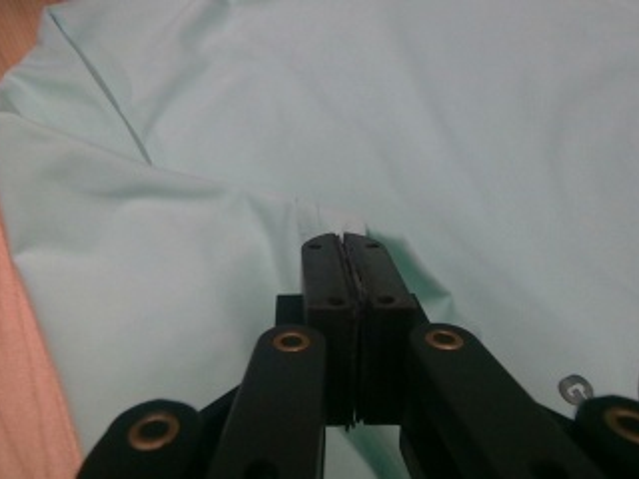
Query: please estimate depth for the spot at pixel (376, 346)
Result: ~3.0 inches.
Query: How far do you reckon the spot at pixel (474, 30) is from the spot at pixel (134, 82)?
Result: ~5.6 inches.
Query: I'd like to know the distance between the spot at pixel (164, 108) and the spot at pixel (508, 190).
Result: ~5.0 inches.
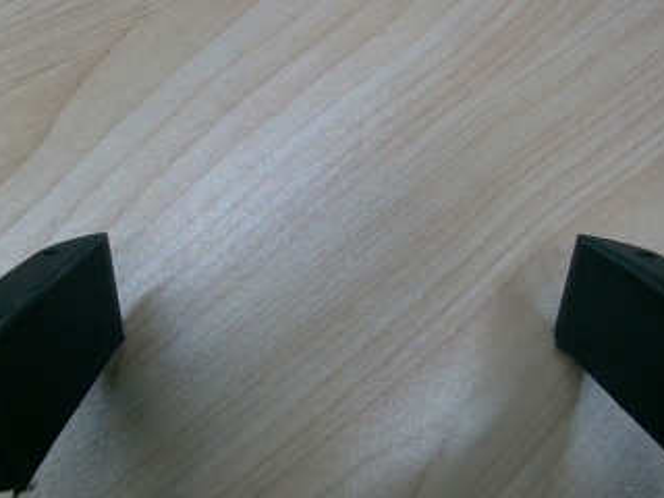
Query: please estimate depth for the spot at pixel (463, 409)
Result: ~3.6 inches.
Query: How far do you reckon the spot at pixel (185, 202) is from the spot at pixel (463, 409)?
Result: ~3.0 inches.
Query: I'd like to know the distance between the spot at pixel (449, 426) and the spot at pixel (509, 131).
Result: ~3.0 inches.
